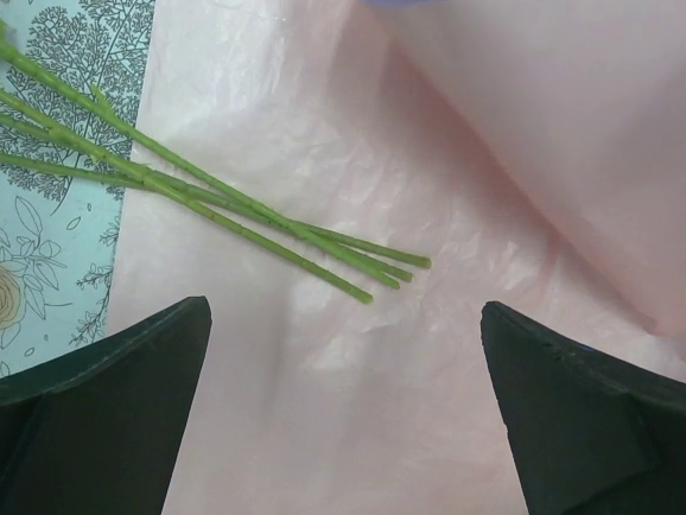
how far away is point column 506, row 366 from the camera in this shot I'd estimate 5.0 inches.
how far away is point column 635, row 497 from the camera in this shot I'd estimate 2.8 inches.
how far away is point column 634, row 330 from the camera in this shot I'd estimate 13.7 inches.
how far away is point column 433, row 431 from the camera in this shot I'd estimate 12.5 inches.
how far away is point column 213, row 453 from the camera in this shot I'd estimate 10.7 inches.
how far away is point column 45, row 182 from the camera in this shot I'd estimate 9.1 inches.
